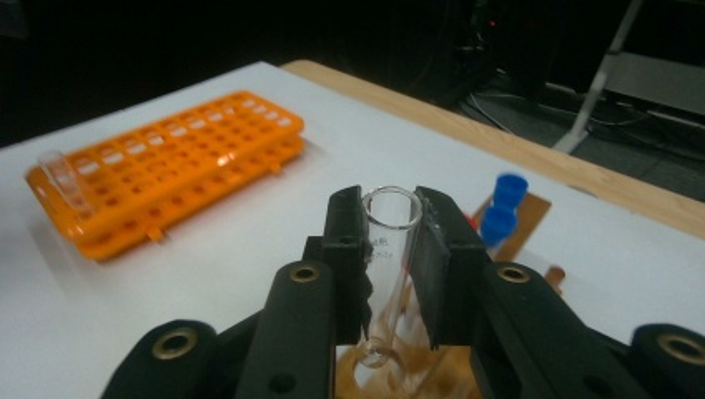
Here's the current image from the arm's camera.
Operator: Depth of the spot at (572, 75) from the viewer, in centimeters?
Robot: The depth is 188 cm.
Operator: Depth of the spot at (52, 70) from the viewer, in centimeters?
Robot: The depth is 90 cm.
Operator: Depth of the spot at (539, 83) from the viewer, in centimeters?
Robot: The depth is 155 cm.
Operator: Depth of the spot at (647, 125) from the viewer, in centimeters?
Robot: The depth is 170 cm.
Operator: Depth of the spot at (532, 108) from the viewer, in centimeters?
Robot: The depth is 184 cm.
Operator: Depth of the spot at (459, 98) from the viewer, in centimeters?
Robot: The depth is 185 cm.
